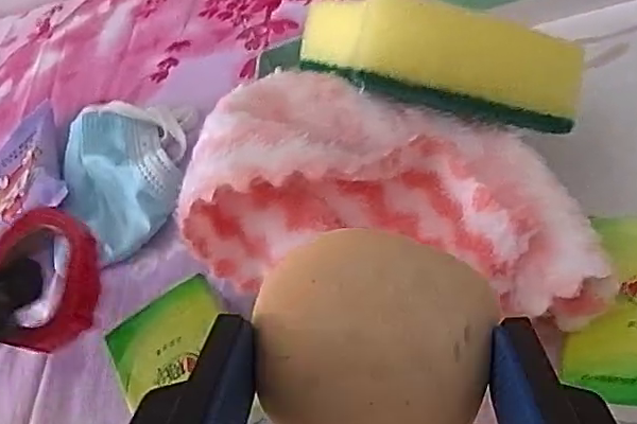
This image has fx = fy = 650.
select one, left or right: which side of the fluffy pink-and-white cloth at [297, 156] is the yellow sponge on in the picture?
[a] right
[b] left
a
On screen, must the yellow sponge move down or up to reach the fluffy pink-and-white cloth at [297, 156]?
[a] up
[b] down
b
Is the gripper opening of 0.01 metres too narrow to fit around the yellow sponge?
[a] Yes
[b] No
a
